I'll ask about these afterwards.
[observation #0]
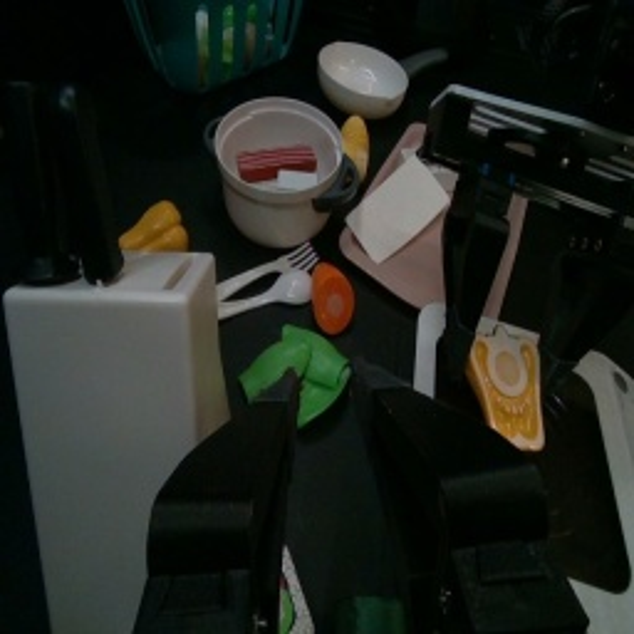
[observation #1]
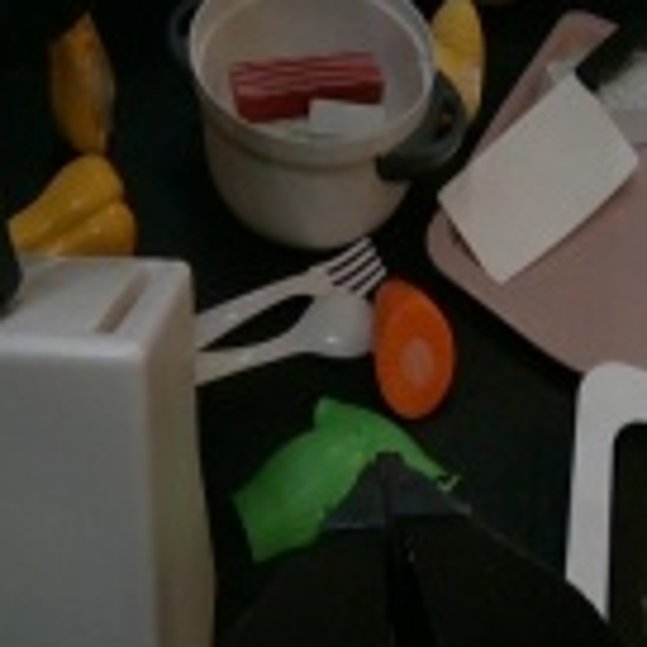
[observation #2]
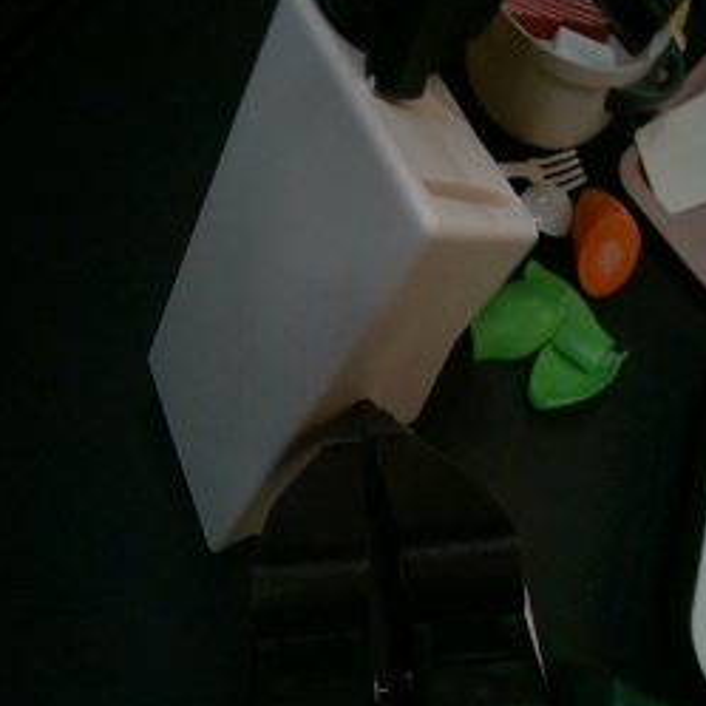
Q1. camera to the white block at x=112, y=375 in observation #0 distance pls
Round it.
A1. 14 cm

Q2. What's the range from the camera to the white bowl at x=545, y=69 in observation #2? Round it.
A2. 22 cm

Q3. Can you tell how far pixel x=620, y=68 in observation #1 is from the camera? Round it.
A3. 37 cm

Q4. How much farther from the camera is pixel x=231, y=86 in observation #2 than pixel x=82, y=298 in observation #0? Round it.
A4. 13 cm

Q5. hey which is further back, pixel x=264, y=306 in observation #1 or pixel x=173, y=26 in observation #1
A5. pixel x=173, y=26 in observation #1

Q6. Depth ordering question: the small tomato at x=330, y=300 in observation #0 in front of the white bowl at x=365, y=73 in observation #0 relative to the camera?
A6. yes

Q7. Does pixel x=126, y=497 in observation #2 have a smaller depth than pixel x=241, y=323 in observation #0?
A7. yes

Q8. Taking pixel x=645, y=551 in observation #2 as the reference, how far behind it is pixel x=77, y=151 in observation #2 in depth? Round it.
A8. 4 cm

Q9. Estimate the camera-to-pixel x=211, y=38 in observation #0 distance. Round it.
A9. 39 cm

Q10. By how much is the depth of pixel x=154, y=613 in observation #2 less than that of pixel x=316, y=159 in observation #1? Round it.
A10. 12 cm

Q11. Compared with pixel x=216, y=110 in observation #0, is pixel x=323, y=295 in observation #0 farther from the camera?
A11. no

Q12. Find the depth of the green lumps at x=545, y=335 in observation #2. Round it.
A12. 22 cm

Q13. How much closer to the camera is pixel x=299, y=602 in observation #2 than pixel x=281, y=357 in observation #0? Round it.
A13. 20 cm

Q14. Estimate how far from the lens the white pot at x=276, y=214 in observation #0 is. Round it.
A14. 30 cm

